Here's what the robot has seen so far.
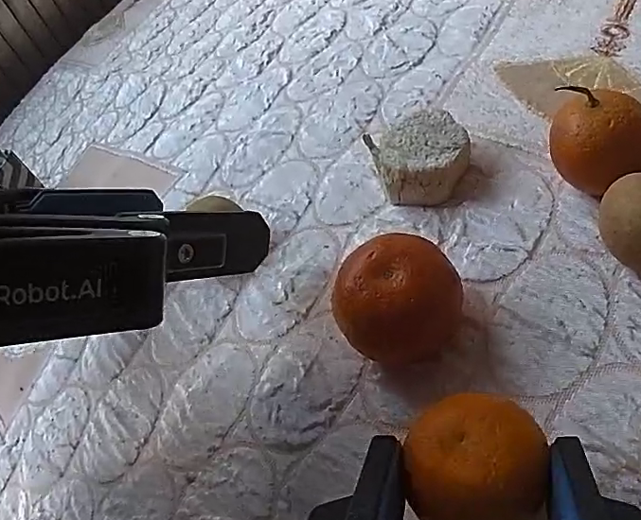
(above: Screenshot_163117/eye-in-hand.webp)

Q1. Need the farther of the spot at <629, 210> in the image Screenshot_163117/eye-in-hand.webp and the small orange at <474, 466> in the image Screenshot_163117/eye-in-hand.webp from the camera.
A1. the spot at <629, 210> in the image Screenshot_163117/eye-in-hand.webp

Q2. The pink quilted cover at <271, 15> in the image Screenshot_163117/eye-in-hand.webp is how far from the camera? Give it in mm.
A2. around 315mm

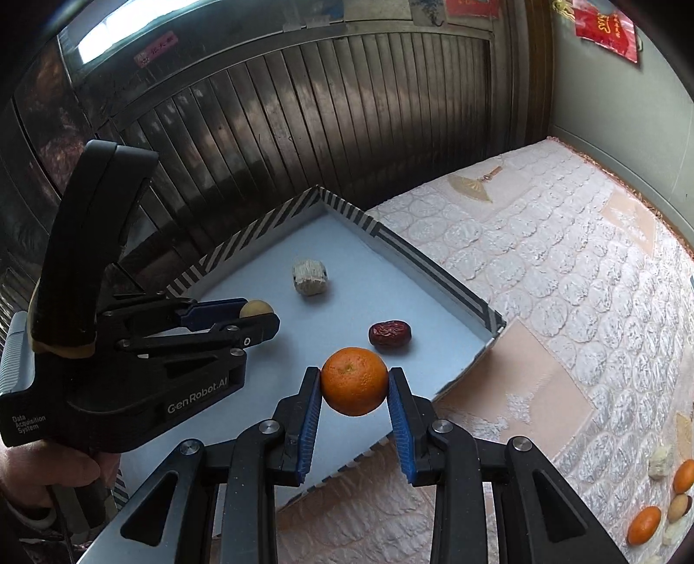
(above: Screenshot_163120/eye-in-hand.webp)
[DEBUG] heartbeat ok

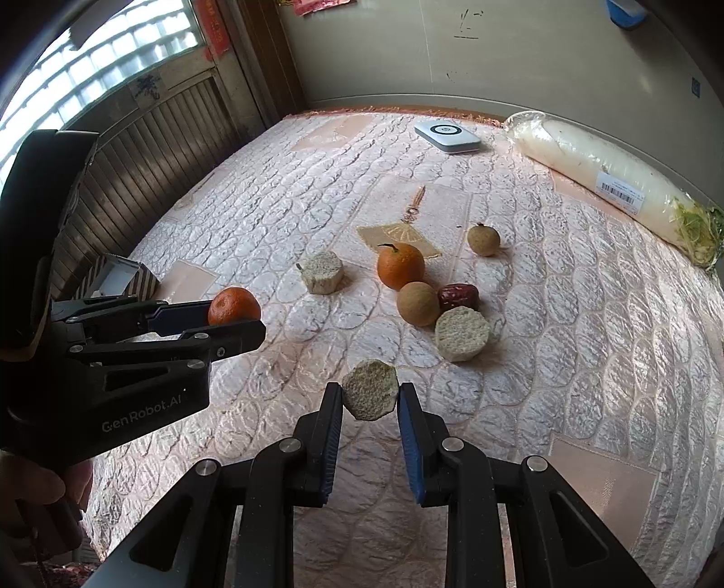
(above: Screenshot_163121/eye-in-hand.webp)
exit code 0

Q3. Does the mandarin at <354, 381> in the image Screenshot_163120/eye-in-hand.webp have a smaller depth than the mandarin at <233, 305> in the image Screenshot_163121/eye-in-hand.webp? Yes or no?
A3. yes

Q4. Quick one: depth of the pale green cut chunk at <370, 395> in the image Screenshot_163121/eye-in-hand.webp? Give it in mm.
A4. around 116mm

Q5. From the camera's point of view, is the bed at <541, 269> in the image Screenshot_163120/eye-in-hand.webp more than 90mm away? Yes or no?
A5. yes

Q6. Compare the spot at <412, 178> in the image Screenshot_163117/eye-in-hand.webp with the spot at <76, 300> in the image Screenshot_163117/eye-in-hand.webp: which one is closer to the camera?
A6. the spot at <76, 300> in the image Screenshot_163117/eye-in-hand.webp

